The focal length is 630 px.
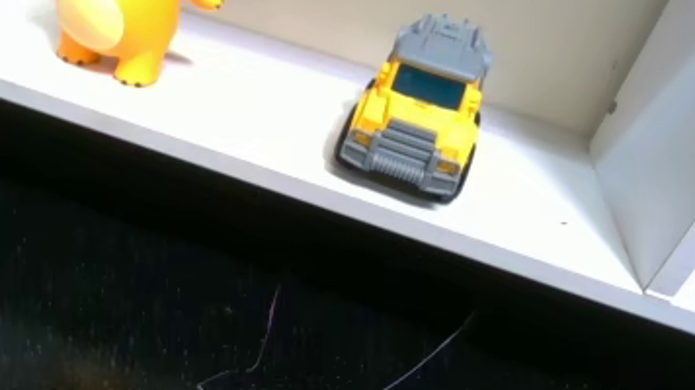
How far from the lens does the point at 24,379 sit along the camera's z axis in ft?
0.862

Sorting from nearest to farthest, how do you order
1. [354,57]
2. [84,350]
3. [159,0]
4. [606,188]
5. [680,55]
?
1. [84,350]
2. [159,0]
3. [680,55]
4. [606,188]
5. [354,57]

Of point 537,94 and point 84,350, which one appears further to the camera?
point 537,94

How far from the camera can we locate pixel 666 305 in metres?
0.302

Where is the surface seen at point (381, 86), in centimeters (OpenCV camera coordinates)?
(1.4, -5.1, 31.1)

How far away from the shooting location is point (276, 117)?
0.352 metres

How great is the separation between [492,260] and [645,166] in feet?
0.340

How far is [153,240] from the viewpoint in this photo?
0.380 meters

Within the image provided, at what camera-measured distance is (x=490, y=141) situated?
1.331ft

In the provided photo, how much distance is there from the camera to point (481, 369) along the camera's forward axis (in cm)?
37.1

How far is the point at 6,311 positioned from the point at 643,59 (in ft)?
1.279

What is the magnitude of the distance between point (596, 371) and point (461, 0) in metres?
0.248

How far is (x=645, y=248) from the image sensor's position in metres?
0.317

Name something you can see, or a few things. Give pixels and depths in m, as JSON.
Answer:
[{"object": "shelf", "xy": [223, 106], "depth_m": 0.347}]

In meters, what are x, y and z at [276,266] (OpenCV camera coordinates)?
(-0.046, 0.045, 0.397)

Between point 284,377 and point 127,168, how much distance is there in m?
0.207

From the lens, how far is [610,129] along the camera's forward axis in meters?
0.423

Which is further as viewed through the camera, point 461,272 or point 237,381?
point 461,272
